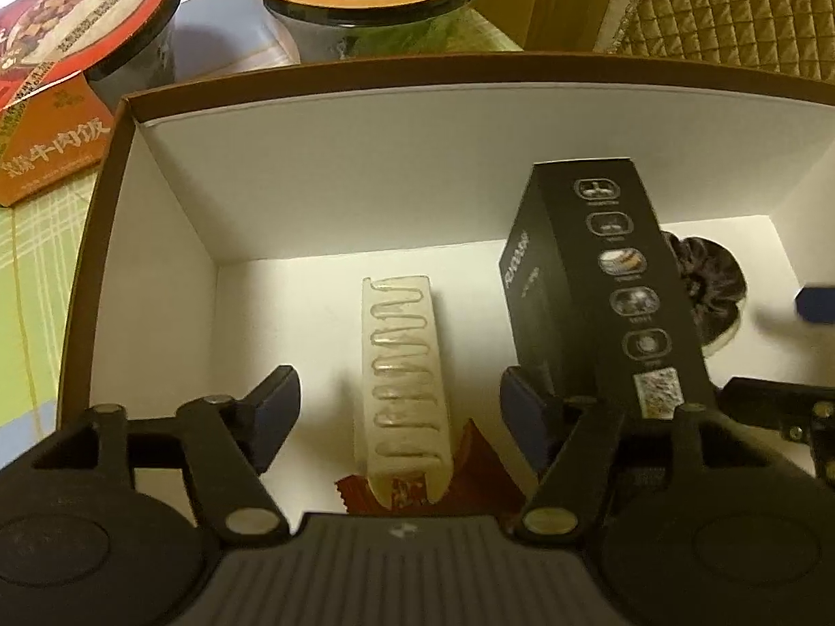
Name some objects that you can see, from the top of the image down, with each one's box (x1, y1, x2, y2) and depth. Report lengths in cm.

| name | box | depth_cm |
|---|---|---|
| black cardboard box | [500, 159, 714, 418] | 15.0 |
| dark brown flower-shaped object | [663, 232, 747, 354] | 20.2 |
| white ridged plastic object | [356, 276, 453, 507] | 15.5 |
| red wrapper | [336, 420, 526, 523] | 17.6 |

